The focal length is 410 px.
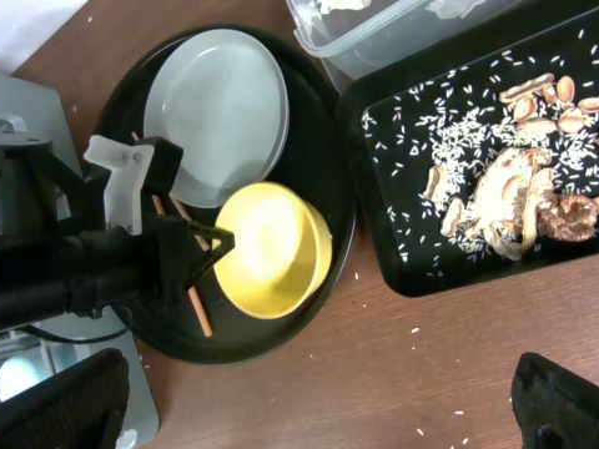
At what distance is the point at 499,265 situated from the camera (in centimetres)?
31.9

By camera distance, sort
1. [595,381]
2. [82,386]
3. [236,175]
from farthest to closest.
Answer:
[236,175] → [595,381] → [82,386]

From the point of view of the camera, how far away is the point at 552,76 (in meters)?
0.305

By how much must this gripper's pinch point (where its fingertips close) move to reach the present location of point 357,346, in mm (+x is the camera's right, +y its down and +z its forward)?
(50, 80, 283)

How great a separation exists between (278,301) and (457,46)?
26.9 cm

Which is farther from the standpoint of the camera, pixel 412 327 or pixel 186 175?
pixel 186 175

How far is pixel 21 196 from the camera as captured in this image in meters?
0.235

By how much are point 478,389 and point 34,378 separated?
0.436m

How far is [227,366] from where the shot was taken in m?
0.416

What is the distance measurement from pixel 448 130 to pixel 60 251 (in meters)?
0.308

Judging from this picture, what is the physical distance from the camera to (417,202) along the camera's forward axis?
35.2 centimetres

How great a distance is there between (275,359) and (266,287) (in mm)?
80

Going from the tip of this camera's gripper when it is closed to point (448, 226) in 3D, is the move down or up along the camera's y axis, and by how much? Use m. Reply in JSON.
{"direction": "up", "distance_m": 0.033}

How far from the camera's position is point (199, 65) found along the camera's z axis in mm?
457

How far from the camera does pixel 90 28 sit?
554 mm

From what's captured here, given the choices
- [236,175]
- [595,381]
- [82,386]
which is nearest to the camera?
[82,386]

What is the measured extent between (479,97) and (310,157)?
6.34 inches

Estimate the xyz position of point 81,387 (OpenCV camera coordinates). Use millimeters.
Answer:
(-42, 31, 80)

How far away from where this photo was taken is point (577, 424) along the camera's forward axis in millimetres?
69

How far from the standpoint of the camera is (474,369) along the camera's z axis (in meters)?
0.332

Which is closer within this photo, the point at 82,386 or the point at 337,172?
the point at 82,386

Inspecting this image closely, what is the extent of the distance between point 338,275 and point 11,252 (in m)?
0.241

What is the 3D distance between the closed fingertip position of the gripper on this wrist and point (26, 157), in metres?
0.221

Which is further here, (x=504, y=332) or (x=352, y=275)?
(x=352, y=275)

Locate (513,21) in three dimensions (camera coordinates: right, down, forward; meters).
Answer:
(0.165, -0.157, 0.302)

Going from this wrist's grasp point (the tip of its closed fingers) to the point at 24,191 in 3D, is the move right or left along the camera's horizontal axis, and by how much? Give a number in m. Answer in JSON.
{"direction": "left", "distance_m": 0.160}

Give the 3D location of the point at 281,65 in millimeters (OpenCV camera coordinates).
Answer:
(-18, -162, 414)
